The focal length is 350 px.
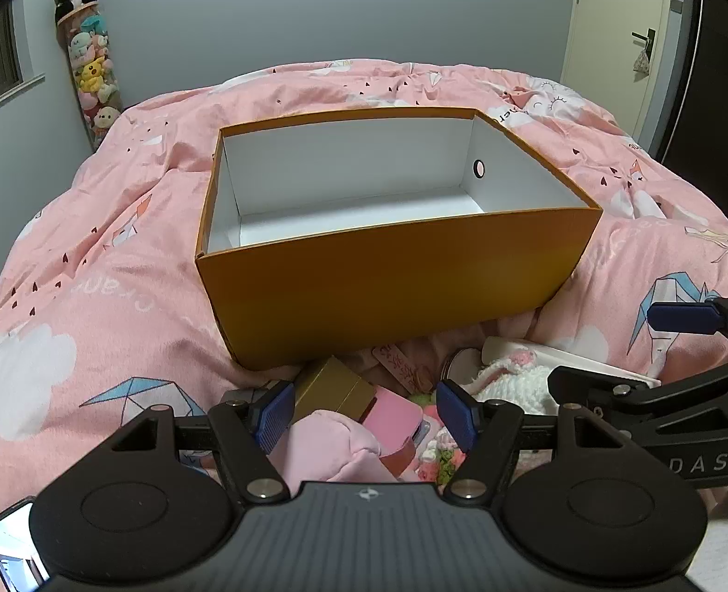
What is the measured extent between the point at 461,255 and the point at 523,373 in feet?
0.300

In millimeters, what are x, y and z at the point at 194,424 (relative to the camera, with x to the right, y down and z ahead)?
(-49, 37, 86)

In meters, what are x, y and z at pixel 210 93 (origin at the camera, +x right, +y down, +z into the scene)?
(-0.473, -0.628, 0.855)

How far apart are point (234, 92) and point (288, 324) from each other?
59.3 cm

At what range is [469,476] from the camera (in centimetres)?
6.3

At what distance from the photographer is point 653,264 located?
8.90 inches

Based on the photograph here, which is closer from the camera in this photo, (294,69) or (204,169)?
(204,169)

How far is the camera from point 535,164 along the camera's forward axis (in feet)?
0.961

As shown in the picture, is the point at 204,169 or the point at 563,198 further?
the point at 204,169

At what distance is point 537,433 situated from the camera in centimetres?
8.4

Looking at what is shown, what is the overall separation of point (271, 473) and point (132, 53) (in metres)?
2.398

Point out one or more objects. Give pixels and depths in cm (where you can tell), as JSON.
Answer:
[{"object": "phone screen", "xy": [13, 542]}, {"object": "door", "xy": [612, 50]}, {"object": "open orange box", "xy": [393, 277], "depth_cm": 22.5}, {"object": "pink case", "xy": [396, 414], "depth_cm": 21.7}, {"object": "pink bedspread", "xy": [111, 296], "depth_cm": 20.8}, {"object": "pink cloth pouch", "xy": [329, 445]}]

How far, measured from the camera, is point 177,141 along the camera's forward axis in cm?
49.2

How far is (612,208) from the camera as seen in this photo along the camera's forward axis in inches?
15.08

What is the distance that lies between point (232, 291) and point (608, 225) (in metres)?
0.350

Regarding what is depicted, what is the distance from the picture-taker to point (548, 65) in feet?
6.303

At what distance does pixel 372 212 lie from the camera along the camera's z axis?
0.407 metres

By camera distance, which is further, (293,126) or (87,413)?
(293,126)
